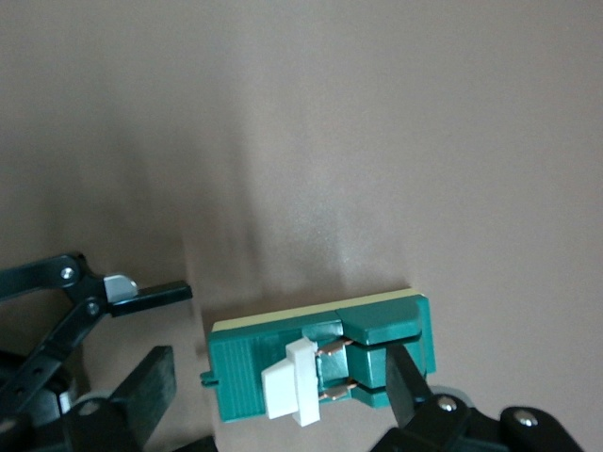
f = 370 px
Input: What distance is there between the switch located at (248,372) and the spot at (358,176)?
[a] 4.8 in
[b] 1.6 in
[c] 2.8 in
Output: [a] 4.8 in
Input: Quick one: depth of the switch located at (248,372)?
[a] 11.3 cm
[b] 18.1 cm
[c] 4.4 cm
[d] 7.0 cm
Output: [b] 18.1 cm
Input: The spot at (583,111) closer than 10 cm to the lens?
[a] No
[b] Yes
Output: [a] No
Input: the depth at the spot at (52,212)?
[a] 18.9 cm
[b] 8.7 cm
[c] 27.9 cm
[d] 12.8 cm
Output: [a] 18.9 cm
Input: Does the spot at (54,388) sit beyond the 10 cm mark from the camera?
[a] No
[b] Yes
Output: [b] Yes
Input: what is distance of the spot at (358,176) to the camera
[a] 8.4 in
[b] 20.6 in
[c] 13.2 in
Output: [a] 8.4 in
